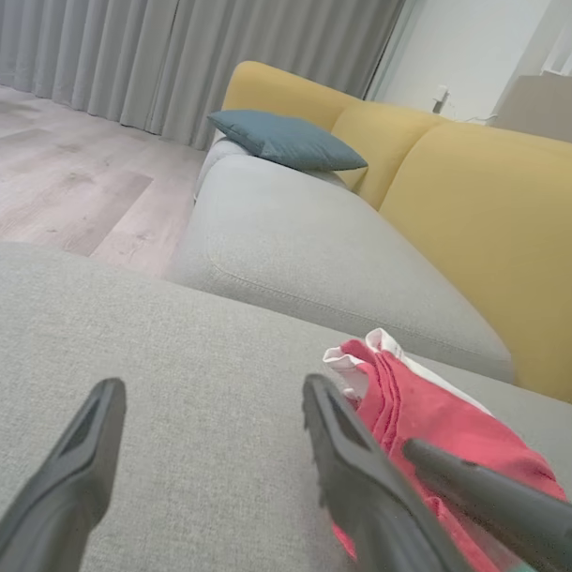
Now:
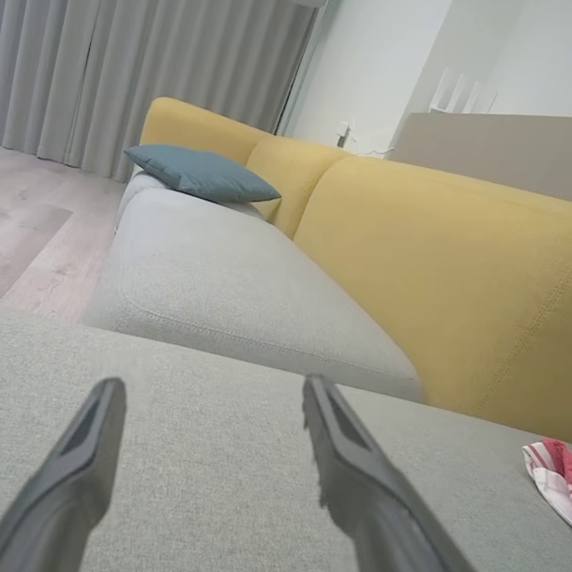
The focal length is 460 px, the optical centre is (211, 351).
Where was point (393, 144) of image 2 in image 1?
[497, 110]
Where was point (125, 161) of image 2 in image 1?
[206, 128]
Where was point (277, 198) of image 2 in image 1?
[363, 166]
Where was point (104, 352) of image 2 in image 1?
[196, 308]
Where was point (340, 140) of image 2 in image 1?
[437, 105]
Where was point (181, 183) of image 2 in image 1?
[264, 149]
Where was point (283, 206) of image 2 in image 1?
[370, 175]
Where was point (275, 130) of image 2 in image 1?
[364, 95]
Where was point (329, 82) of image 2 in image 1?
[428, 42]
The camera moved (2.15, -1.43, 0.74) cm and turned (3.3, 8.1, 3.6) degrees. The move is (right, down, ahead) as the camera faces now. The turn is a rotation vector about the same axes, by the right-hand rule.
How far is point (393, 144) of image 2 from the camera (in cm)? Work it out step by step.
Match in image 1: (497, 110)
Lens distortion: too large to triangulate
Depth by eye ≈ 182.2 cm
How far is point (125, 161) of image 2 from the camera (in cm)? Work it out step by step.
Match in image 1: (206, 128)
Lens distortion: small
With the camera's turn undone = (206, 128) rotated by (-3.3, -8.1, -3.6) degrees = (128, 160)
Disparity in x = 128 - 125 = 3 px, too small to triangulate
Depth by eye ≈ 354.6 cm
